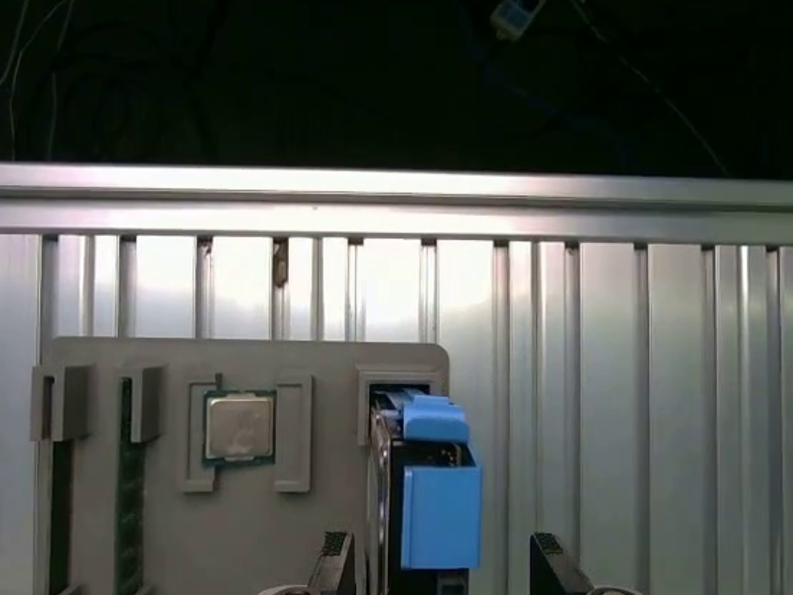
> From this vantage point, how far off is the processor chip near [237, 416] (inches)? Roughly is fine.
roughly 11 in
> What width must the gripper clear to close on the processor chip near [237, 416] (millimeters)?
roughly 33 mm
